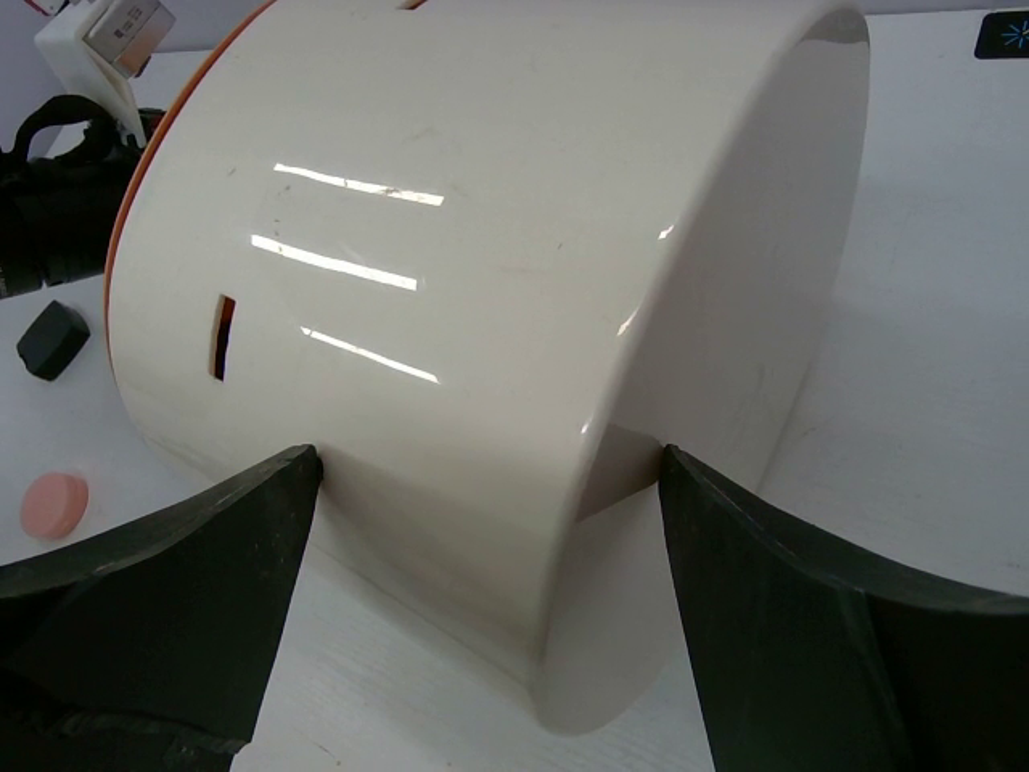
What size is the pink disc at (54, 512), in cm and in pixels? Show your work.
Real size ≈ 5.5 cm
Edge pixels: (54, 473), (54, 537)
Size in the image = 537 - 473 = 64 px
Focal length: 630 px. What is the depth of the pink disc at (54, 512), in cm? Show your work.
Depth = focal length × real size / size in the image = 630 × 5.5 / 64 = 54.1 cm
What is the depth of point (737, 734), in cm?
10.1
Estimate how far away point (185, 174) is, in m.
0.170
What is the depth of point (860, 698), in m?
0.065
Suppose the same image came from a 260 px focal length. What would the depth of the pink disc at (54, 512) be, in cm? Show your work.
Depth = focal length × real size / size in the image = 260 × 5.5 / 64 = 22.3 cm
